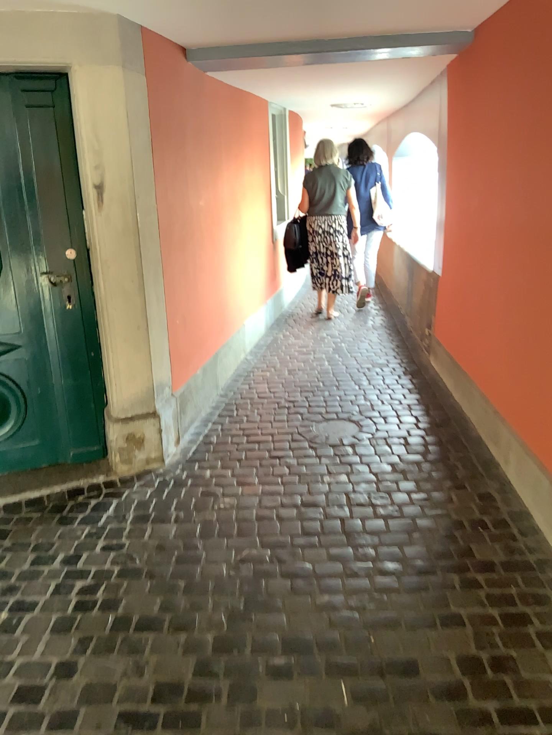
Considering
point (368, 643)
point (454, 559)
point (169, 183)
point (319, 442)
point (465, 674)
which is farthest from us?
point (319, 442)

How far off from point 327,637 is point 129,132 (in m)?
2.22

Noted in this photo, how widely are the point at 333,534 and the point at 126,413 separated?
1157 mm

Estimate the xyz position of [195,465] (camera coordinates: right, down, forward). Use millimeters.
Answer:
(-408, 545, 3160)

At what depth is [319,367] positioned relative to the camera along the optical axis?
450 cm

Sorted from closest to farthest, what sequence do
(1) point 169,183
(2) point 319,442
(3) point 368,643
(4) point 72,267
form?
(3) point 368,643 < (4) point 72,267 < (1) point 169,183 < (2) point 319,442

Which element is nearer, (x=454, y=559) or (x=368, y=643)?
(x=368, y=643)

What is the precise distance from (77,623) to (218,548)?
1.96 ft

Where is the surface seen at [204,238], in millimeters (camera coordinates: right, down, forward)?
(-427, -732, 3709)

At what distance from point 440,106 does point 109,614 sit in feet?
14.0

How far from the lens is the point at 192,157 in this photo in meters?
3.46

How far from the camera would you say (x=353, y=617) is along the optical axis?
80.8 inches

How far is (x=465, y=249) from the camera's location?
3.56 m

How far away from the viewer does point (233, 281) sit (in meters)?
4.43

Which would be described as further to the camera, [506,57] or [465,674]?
[506,57]

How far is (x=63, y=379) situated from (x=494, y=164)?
2339 millimetres

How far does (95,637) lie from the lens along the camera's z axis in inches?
79.4

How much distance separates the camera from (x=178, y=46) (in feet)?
10.2

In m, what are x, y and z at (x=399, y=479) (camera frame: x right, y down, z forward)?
(0.59, 0.57, 2.89)

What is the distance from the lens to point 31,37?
8.03 feet

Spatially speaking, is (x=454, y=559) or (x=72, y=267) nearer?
(x=454, y=559)

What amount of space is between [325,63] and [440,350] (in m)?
1.95

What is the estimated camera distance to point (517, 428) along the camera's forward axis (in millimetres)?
2787
